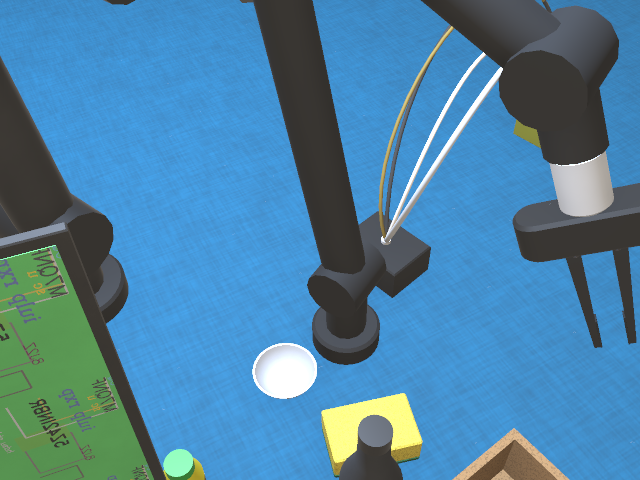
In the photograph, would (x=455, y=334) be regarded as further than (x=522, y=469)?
Yes

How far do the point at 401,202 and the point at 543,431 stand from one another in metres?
0.332

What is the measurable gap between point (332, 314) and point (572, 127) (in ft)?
1.316

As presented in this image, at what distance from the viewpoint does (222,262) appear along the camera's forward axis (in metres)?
1.038

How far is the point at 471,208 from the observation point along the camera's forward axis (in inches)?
43.64

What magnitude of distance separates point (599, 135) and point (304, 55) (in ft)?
0.861

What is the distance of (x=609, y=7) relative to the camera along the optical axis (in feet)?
4.982

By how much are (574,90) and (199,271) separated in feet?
2.129

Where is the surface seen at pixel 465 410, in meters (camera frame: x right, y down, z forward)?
(0.178, 0.208, 0.870)

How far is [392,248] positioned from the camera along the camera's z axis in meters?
0.985

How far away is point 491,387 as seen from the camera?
89.1 cm

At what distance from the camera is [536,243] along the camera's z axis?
0.606m

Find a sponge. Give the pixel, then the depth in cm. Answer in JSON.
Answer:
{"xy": [348, 420], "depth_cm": 81.7}

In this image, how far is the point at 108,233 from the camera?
2.949 feet

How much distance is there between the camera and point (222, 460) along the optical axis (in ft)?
2.720

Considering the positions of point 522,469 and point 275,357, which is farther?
point 275,357

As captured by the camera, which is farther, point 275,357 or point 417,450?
point 275,357

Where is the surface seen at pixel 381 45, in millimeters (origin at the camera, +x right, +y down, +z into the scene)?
(123, -390, 1428)
